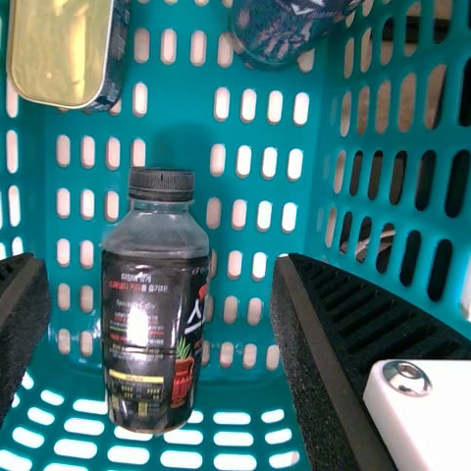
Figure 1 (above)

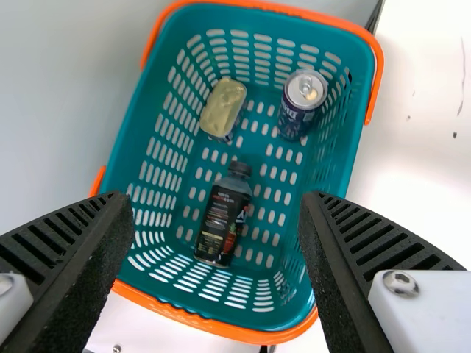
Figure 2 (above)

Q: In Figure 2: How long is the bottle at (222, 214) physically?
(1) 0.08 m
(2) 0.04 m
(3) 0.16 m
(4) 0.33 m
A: 3
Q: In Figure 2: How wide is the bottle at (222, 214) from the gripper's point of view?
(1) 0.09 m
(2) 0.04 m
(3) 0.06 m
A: 3
